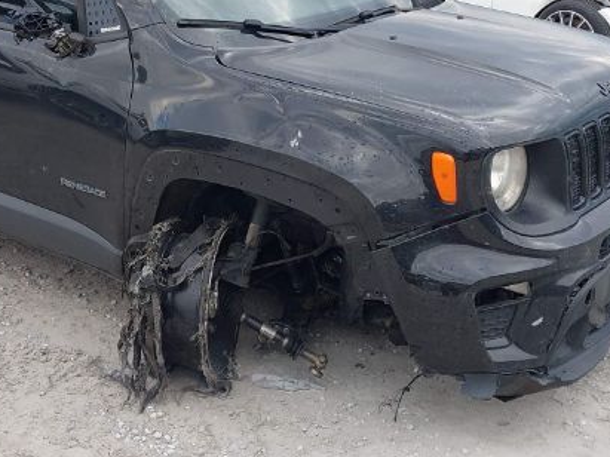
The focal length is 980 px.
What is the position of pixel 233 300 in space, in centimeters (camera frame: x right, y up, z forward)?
(-27, -27, 377)

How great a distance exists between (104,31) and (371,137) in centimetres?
119

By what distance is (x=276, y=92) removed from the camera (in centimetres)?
330

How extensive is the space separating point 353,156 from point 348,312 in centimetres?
64

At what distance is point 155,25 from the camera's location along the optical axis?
3.58 meters

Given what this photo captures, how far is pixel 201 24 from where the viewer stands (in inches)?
143

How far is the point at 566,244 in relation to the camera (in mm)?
3214

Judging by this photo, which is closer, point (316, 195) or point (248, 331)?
point (316, 195)

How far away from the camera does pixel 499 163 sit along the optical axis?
320 cm

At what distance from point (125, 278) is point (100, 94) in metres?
0.73

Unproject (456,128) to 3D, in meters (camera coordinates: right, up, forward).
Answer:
(0.47, 0.31, 3.10)

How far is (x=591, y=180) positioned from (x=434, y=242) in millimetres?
696

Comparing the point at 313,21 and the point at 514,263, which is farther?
the point at 313,21

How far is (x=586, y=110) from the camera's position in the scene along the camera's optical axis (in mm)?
3453

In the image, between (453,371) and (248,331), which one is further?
(248,331)

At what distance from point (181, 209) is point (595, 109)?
5.03 feet

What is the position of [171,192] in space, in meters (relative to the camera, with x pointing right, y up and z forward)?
(-0.49, 0.13, 3.61)

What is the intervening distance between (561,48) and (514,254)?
1156 millimetres

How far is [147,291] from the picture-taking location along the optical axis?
141 inches

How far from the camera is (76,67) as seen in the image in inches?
146

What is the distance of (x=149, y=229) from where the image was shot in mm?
3687
